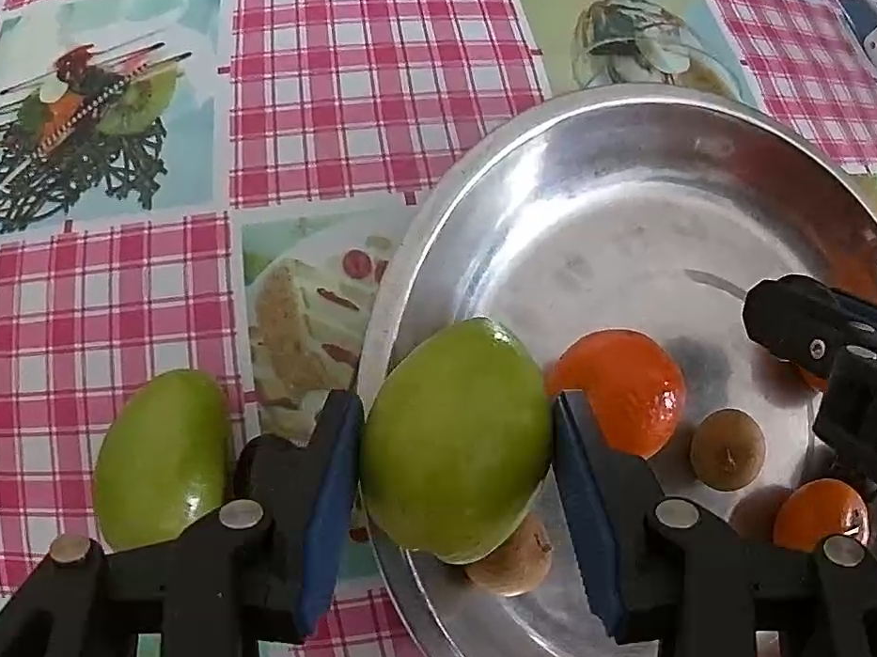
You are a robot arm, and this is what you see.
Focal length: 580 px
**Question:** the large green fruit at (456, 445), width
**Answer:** Close to 3.6 centimeters.

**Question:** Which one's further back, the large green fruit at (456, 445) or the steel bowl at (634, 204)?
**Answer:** The steel bowl is deeper.

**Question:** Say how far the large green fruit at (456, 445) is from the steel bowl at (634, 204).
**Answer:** ~13.6 centimeters

